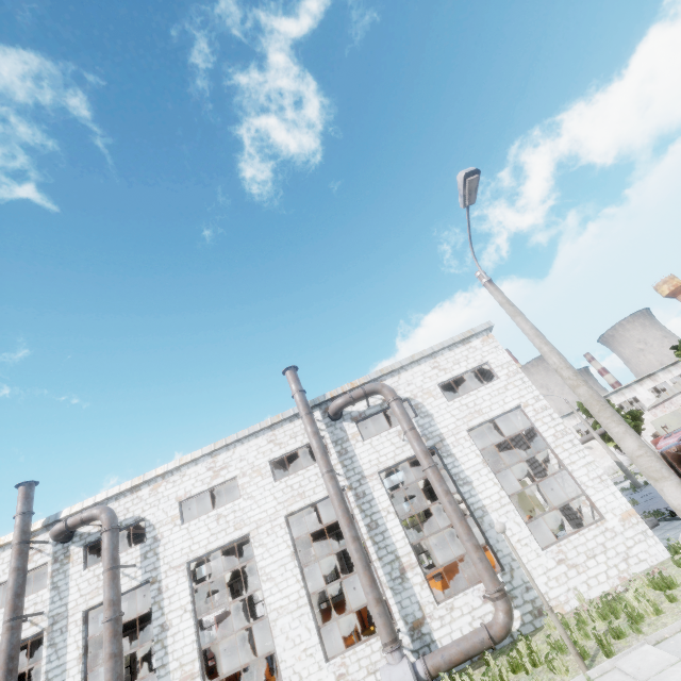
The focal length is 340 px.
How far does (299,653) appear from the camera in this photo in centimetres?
1246

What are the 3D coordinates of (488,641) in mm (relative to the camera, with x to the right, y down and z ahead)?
(4789, 9697, 10984)

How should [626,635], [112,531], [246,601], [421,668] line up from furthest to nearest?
[246,601], [112,531], [421,668], [626,635]

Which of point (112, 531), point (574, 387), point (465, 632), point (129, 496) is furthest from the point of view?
point (129, 496)

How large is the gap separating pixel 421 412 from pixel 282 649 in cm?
1071

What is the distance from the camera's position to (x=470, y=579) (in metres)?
15.0

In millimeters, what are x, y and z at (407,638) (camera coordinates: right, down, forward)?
(2393, 10738, 12250)

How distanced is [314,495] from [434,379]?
7945 mm

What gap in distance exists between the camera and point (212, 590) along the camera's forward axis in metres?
28.8

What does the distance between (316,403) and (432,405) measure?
18.6ft

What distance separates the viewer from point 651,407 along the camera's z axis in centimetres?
3241

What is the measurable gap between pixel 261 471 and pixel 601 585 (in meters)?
13.9

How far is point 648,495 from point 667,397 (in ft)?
35.8

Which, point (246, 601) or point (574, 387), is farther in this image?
point (246, 601)

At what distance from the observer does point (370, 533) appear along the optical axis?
14.1 m

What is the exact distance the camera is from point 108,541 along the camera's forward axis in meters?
14.2

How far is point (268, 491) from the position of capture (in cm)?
1553

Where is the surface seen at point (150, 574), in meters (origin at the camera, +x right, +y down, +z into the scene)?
(-8.08, 9.94, 14.48)

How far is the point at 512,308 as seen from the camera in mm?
8594

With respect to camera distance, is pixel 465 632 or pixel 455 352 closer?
pixel 465 632

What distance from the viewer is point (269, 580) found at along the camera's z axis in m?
13.8

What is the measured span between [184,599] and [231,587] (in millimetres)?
19220

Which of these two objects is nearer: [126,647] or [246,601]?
[246,601]
